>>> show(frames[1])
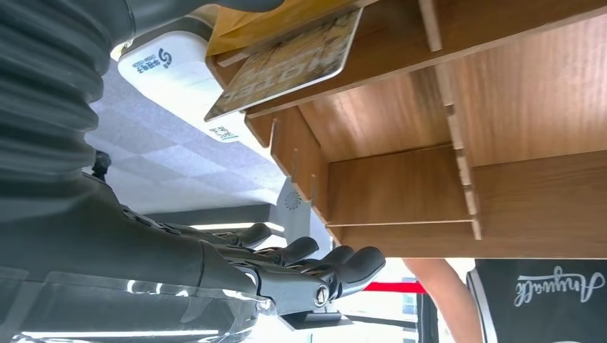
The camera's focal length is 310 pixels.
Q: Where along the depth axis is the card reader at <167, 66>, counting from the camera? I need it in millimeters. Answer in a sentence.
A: The distance from the camera to the card reader at <167, 66> is 201 millimeters.
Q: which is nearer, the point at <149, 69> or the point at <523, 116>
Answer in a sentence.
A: Between the point at <149, 69> and the point at <523, 116>, the one that comes first in depth is the point at <523, 116>.
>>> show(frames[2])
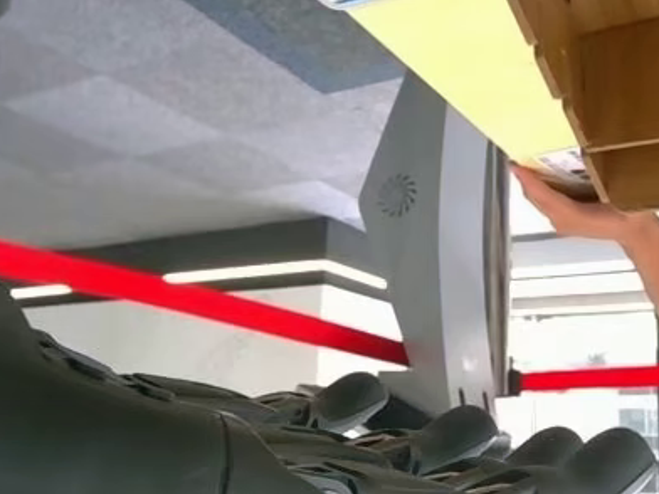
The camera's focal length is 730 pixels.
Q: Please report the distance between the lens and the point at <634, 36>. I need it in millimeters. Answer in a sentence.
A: Measured from the camera, the point at <634, 36> is 253 millimeters away.
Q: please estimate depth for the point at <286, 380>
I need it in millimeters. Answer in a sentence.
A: From the lens, the point at <286, 380> is about 3596 millimeters away.
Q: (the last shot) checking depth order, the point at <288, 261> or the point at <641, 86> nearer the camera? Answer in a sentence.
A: In the depth comparison of the point at <288, 261> and the point at <641, 86>, the closer one is the point at <641, 86>.
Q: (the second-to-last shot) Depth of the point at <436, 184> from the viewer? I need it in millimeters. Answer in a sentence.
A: From the lens, the point at <436, 184> is about 182 millimeters away.
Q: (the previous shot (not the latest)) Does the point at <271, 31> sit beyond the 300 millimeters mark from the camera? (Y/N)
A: N.
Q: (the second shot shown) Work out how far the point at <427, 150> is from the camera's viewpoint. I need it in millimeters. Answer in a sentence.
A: The point at <427, 150> lies at roughly 1505 millimeters from the camera.
